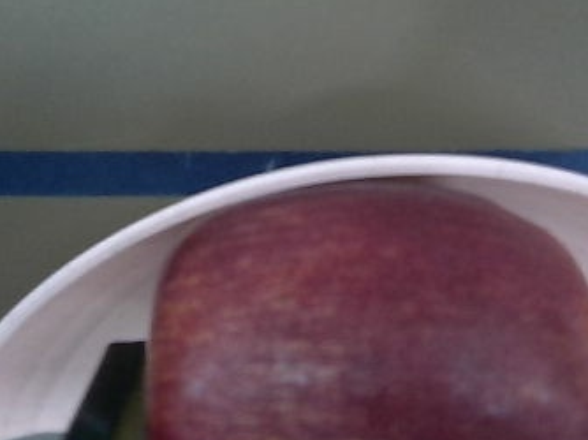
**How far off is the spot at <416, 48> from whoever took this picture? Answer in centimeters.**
15.3 cm.

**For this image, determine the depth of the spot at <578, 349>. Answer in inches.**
4.3 in.

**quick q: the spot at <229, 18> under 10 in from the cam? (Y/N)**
Y.

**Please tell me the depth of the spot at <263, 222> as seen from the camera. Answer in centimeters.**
11.9 cm.

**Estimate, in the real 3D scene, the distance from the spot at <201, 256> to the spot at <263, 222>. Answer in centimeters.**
1.0 cm.

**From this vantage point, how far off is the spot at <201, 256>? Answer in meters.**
0.118 m.

